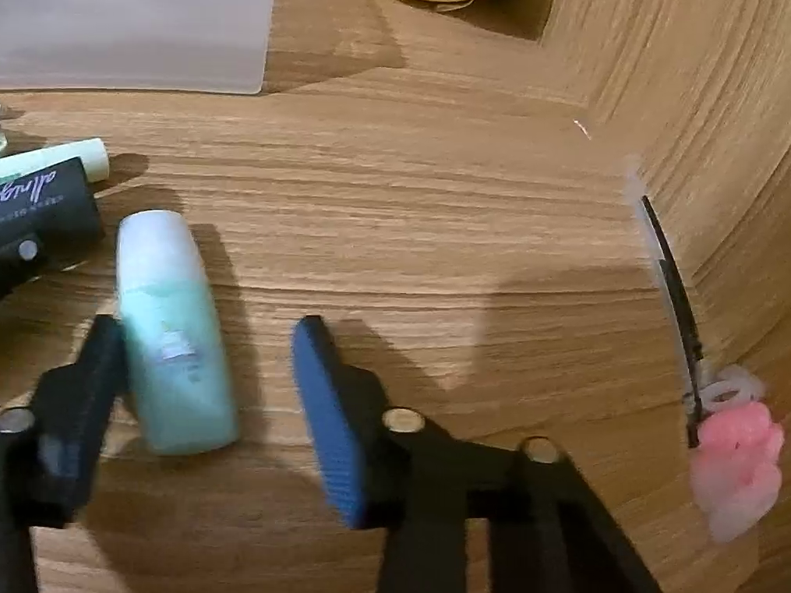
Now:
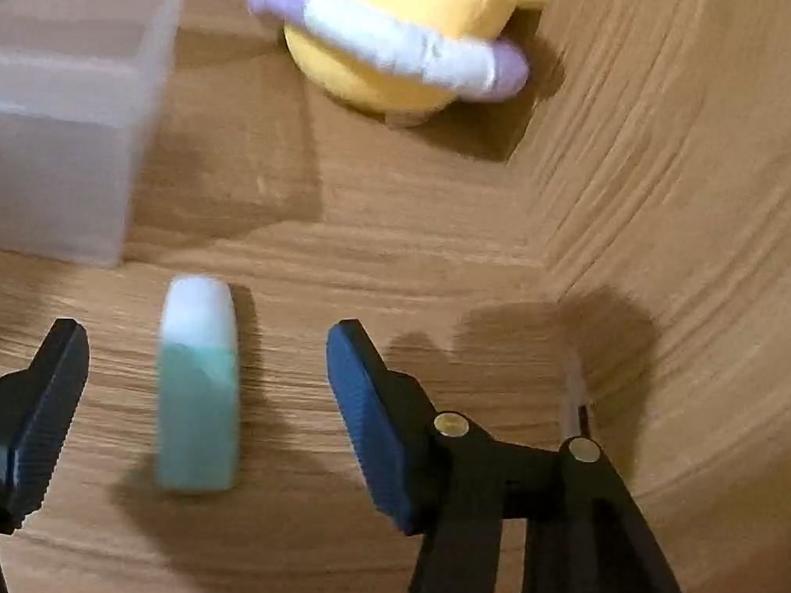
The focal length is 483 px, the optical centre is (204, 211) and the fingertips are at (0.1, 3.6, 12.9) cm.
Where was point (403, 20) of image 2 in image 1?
out of view
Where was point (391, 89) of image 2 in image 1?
out of view
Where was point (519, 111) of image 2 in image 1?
out of view
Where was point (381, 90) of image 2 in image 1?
out of view
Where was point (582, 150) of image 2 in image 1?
[599, 8]
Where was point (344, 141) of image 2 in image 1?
[408, 21]
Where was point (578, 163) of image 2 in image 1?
[598, 18]
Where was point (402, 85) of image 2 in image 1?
out of view
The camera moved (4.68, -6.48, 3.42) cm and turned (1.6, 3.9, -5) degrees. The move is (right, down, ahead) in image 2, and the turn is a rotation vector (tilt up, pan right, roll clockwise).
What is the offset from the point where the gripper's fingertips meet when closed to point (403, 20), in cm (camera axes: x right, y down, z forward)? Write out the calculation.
Same point in image 1: out of view, so can't triangulate
Depth ≈ 18.1 cm
Right of the camera ≈ 8.5 cm
Down from the camera ≈ -8.1 cm
Offset = (right, down, depth) - fingertips = (8.5, -8.1, 18.1) - (0.1, 3.6, 12.9) = (8.4, -11.7, 5.2) cm
Is that point where the fingertips would close? no
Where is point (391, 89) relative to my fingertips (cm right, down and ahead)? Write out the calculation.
Same point in image 1: out of view, so can't triangulate
Depth ≈ 21.7 cm
Right of the camera ≈ 9.1 cm
Down from the camera ≈ -5.9 cm
Offset = (right, down, depth) - fingertips = (9.1, -5.9, 21.7) - (0.1, 3.6, 12.9) = (9.0, -9.5, 8.8) cm
Is that point where the fingertips would close? no
